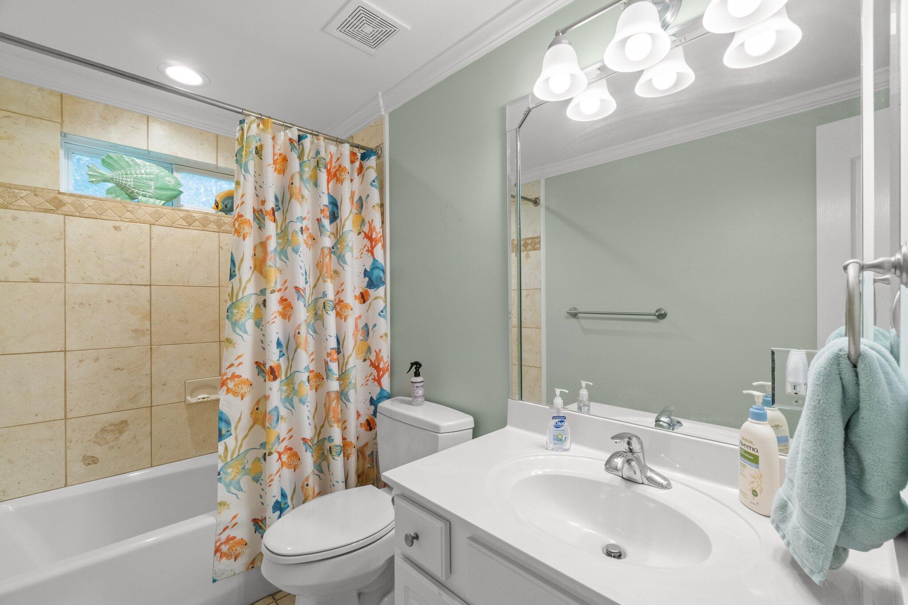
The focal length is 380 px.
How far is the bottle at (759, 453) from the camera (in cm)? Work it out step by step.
Edges: (759, 404), (759, 514)
Physical span ≈ 23.6 cm
Apparent span = 514 - 404 = 110 px
Distance from the camera = focal length × physical span / apparent span = 380 × 23.6 / 110 = 81.5 cm
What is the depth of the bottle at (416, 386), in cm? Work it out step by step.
Edges: (414, 361), (419, 406)
Physical span ≈ 20.5 cm
Apparent span = √((419 - 414)² + (406 - 361)²) = 45 px
Distance from the camera = focal length × physical span / apparent span = 380 × 20.5 / 45 = 173.1 cm
